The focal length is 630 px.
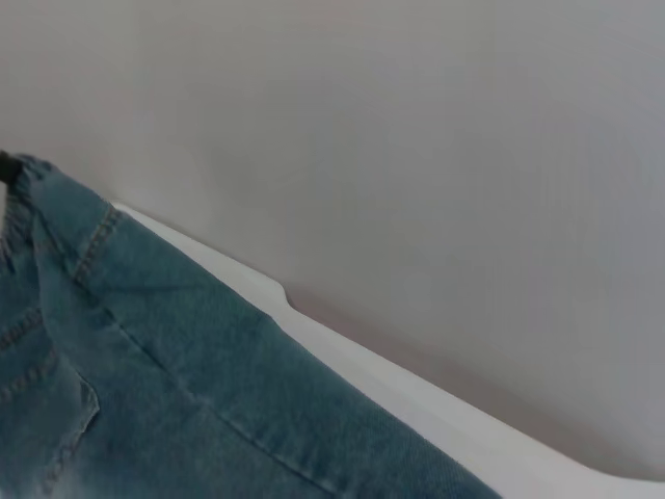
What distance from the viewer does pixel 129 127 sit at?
2.589 ft

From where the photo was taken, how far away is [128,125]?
787 mm

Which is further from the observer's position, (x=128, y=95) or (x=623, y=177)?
(x=128, y=95)

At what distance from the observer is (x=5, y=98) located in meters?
1.118

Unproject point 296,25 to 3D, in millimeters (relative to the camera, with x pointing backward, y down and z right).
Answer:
(-503, -179, -34)

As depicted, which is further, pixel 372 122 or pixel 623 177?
pixel 372 122

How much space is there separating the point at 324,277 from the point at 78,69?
0.479 meters

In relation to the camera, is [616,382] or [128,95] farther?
[128,95]

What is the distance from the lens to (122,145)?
32.56 inches

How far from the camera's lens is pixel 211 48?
599mm

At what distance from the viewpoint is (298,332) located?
0.580 m

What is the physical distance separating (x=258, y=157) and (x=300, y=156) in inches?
2.63

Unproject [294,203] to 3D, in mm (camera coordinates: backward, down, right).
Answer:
(-594, -45, -43)

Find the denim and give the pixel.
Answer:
(156, 395)

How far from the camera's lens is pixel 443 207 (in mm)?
456

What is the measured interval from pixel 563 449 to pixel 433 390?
10.1cm

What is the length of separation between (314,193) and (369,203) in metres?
0.070

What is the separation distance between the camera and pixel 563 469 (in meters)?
0.415
